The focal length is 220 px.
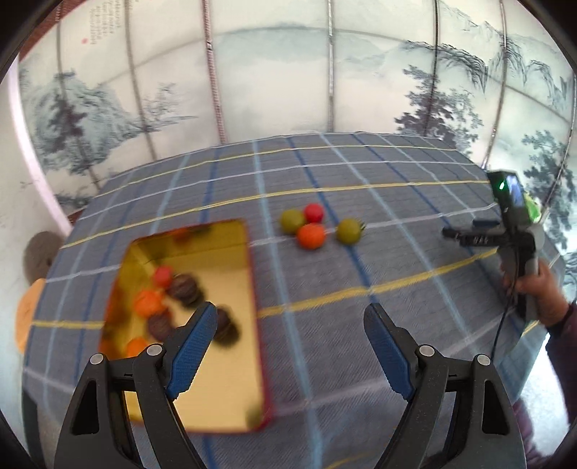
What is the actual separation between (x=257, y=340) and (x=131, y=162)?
1.334 m

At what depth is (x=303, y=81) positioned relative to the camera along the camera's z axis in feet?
2.470

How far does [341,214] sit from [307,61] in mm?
784

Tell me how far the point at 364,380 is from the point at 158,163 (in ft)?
2.392

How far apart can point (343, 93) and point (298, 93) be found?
0.207 metres

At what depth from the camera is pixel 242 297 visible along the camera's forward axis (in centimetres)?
25.1

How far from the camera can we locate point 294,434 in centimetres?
14.4

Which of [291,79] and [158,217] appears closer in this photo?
[158,217]

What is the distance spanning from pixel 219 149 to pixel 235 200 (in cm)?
30.6

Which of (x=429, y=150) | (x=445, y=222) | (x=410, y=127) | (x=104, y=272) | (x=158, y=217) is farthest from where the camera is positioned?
(x=410, y=127)

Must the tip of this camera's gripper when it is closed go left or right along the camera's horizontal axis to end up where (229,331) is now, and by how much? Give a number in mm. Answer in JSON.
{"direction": "left", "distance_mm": 64}

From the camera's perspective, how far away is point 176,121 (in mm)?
843

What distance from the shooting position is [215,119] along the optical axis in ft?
2.696

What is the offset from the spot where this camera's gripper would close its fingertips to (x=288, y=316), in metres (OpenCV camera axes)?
(-0.001, 0.044, 0.102)

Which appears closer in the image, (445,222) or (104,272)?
(104,272)

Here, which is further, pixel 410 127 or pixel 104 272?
pixel 410 127

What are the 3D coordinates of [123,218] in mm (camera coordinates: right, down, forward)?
(-360, -55, 381)

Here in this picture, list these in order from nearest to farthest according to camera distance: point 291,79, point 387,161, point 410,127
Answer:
point 387,161 < point 291,79 < point 410,127

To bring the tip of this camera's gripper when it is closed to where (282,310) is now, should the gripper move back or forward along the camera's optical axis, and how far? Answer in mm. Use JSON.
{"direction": "forward", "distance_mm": 107}

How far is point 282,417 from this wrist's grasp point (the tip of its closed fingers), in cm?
12.6

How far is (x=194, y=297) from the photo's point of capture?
240mm

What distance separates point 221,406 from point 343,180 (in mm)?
423

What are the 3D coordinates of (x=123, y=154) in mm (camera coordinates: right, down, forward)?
(-961, -518, 938)

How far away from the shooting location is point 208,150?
593 mm

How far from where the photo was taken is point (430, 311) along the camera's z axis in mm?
221

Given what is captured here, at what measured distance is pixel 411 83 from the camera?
0.698 m

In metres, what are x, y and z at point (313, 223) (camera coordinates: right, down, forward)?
(0.035, -0.030, 0.325)
